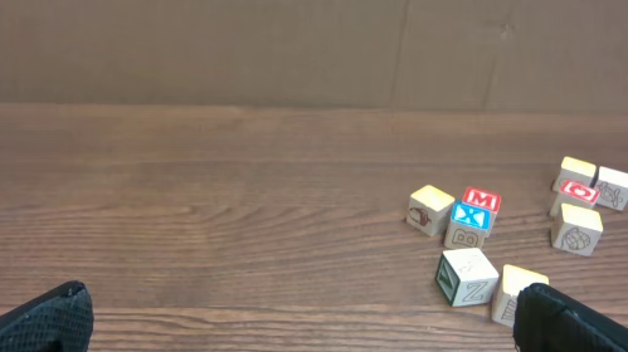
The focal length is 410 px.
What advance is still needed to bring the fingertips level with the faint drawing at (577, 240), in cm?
Around 21.6 cm.

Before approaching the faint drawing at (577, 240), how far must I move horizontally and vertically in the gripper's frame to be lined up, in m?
0.242 m right and 0.145 m down.

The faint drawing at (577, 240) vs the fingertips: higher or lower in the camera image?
Higher.

